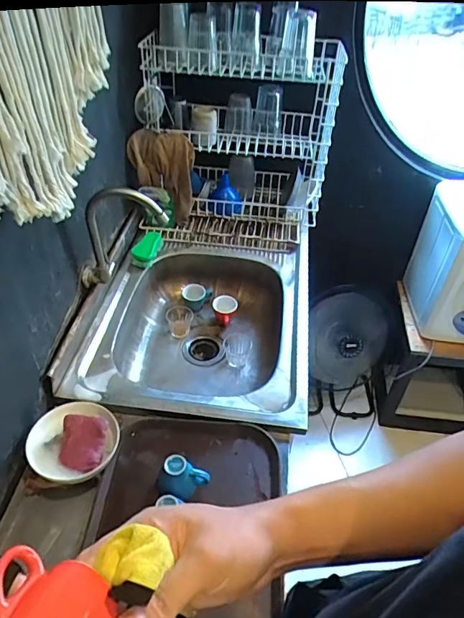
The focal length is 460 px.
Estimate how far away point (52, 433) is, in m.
0.753
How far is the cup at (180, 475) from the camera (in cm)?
75.0
